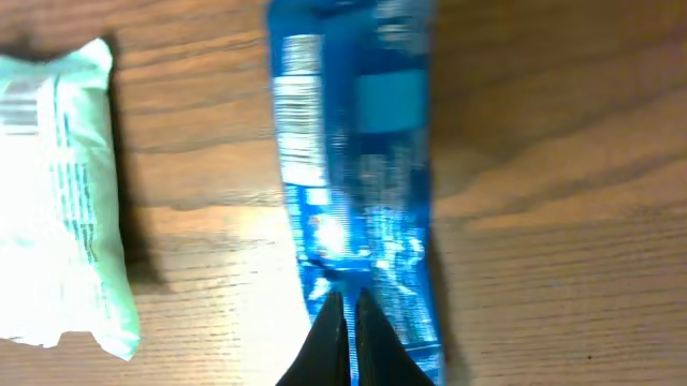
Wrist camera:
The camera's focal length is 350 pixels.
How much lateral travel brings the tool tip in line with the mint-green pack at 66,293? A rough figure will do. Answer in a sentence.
The lateral move that lines the hand up with the mint-green pack at 66,293 is 11 cm to the left.
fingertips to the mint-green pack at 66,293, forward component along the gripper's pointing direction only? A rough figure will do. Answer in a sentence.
The forward offset of the mint-green pack at 66,293 from the gripper's fingertips along the gripper's axis is 4 cm.
